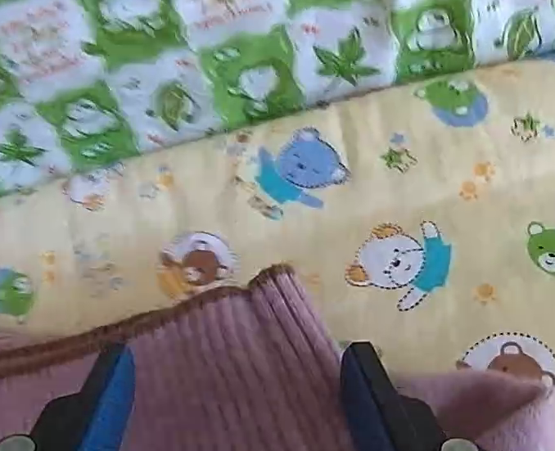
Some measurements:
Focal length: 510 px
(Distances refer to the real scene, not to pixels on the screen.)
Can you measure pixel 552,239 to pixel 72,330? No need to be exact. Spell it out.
One hundred eighty-two millimetres
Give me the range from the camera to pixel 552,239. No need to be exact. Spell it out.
One hundred fifty-two millimetres
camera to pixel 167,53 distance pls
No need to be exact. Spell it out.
One hundred ninety-six millimetres
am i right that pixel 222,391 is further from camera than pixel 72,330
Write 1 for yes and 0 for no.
0
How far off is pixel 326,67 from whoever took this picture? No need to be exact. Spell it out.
Two hundred four millimetres
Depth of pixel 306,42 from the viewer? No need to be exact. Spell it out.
One hundred ninety-seven millimetres
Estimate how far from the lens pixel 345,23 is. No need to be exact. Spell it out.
One hundred ninety millimetres
